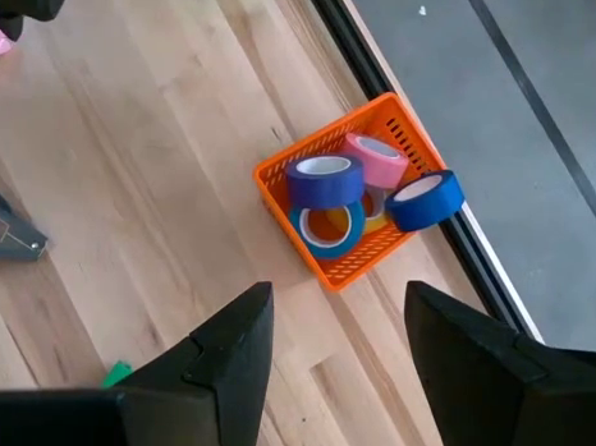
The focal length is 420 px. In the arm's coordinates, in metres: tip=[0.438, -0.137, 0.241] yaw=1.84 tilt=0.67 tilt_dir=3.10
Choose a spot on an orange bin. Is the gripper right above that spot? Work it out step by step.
Orange bin: pixel (381, 119)
Where the gripper would land: (248, 327)
Gap right in the image ≈ 0.110 m
Gap up in the image ≈ 0.183 m
Image right, in the arm's axes = (cos(yaw), sin(yaw)) = (cos(1.84), sin(1.84)) = (-0.266, 0.964)
Image up, in the arm's axes = (-sin(yaw), cos(yaw)) = (-0.964, -0.266)
Move = gap right * image right + gap up * image up = 0.110 * (-0.266, 0.964) + 0.183 * (-0.964, -0.266) = (-0.206, 0.057) m
Goal = tip + move = (0.438, -0.137) + (-0.206, 0.057) = (0.232, -0.080) m
Distance to move = sqrt((-0.206)^2 + 0.057^2) = 0.214 m
Lined up (within 0.02 m)? 0.214 >= 0.02, so no
